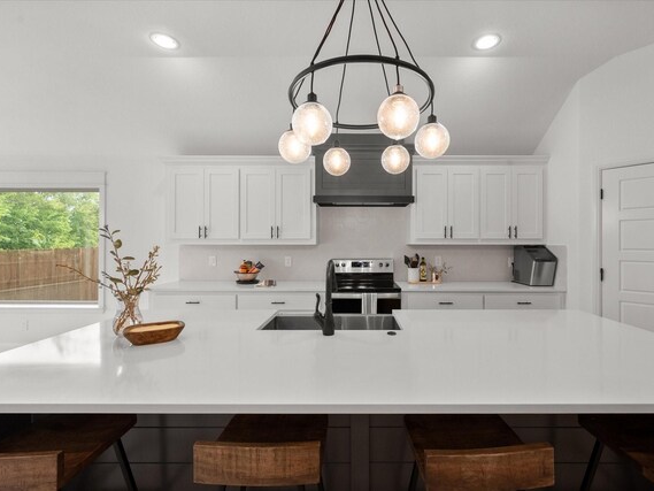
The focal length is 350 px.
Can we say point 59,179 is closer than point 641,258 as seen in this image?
No

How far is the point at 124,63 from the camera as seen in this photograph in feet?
10.00

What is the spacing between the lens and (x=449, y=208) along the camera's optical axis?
361 cm

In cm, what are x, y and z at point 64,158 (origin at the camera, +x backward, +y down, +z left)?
(-394, -97, 292)

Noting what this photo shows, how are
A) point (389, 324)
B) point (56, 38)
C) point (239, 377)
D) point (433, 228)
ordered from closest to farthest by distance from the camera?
1. point (239, 377)
2. point (389, 324)
3. point (56, 38)
4. point (433, 228)

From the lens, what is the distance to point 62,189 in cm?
405

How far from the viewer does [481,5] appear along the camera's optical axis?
232cm

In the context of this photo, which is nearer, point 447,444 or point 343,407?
point 343,407

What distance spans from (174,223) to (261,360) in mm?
2739

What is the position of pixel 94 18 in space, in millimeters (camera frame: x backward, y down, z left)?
(-2479, -1592, 1631)

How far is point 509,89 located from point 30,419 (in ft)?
13.2

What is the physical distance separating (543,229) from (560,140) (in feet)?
2.89

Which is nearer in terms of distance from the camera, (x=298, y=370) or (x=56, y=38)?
(x=298, y=370)

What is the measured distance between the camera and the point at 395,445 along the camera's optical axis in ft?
4.98

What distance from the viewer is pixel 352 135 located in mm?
3479

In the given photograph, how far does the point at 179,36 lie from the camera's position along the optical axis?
8.65 feet

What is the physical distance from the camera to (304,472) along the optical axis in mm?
964

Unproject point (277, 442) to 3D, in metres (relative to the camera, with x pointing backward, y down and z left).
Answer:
(-1.22, 0.68, 0.17)

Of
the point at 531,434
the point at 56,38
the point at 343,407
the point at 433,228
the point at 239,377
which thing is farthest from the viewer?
the point at 433,228

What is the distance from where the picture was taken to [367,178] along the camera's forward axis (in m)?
3.44

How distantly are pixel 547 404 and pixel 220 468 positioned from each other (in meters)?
0.92

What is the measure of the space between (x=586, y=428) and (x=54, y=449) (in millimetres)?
1953

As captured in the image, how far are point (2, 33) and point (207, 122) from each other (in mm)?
1576
